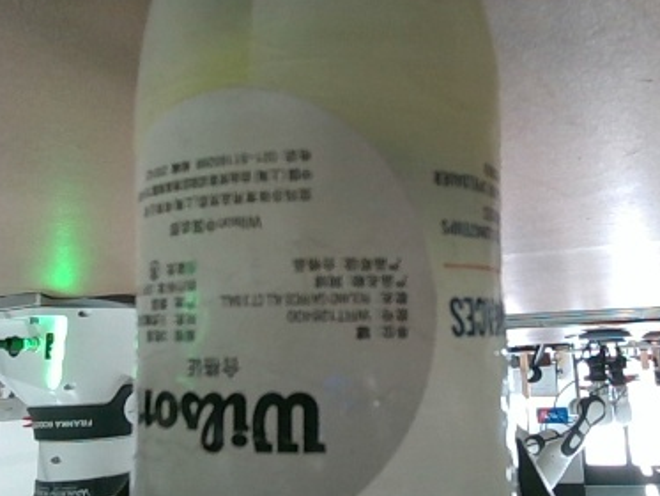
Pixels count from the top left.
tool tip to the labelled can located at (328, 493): 7.1 cm
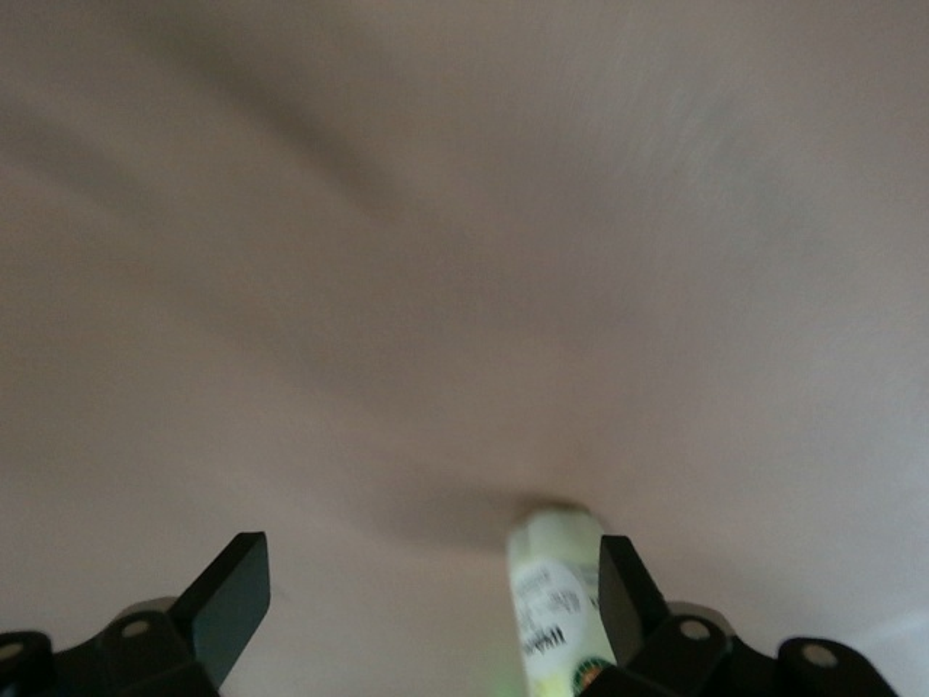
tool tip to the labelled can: 22.7 cm
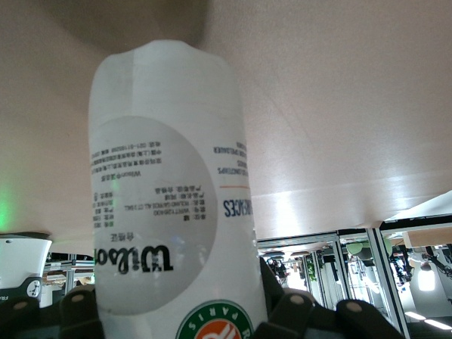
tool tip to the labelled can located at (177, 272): 7.1 cm
